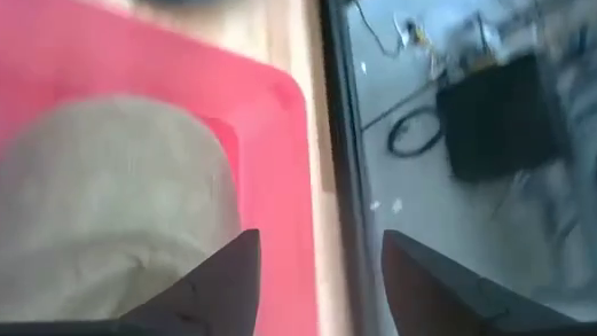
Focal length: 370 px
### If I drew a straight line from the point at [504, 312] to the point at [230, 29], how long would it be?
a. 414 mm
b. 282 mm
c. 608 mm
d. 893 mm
b

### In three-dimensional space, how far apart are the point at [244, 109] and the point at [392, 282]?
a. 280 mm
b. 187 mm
b

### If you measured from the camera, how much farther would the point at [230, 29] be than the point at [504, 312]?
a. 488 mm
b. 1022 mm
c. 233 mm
c

